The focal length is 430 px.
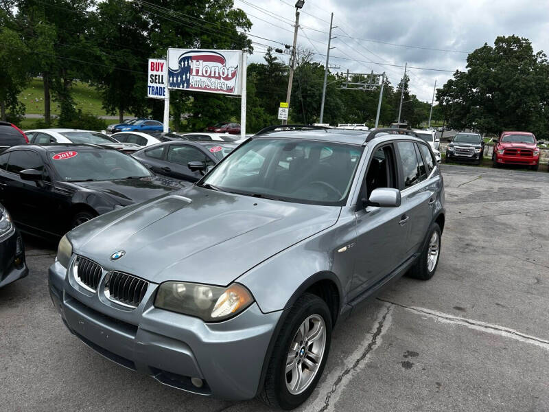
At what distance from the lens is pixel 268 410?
269 centimetres

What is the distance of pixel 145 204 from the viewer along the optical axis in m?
3.49

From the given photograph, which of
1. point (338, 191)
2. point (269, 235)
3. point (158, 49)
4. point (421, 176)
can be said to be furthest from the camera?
point (158, 49)

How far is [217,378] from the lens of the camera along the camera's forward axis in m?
2.21

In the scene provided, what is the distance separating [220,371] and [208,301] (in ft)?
1.18

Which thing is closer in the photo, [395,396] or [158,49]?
[395,396]

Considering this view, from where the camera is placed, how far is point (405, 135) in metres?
4.74

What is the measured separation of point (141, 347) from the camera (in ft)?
7.45

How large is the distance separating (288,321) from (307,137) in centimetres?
197

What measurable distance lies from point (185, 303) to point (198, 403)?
0.88 m

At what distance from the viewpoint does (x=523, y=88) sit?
35.8 m

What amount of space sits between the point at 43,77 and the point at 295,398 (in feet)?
124

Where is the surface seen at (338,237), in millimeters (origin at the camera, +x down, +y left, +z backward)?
(214, -440, -2947)

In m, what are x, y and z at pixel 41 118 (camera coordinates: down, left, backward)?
(-8.46, 22.52, -41.56)

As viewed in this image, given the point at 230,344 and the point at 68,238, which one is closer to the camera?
the point at 230,344

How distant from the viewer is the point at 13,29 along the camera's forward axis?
31.5 m

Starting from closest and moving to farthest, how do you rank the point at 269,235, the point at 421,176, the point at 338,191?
the point at 269,235 < the point at 338,191 < the point at 421,176

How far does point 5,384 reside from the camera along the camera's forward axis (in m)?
2.83

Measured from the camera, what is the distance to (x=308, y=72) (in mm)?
59125

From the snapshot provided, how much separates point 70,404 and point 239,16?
1615 inches

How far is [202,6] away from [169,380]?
39.1 m

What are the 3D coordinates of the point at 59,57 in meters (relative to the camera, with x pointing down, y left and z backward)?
(-11.74, 16.99, -33.97)

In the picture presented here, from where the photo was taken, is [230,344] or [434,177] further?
[434,177]
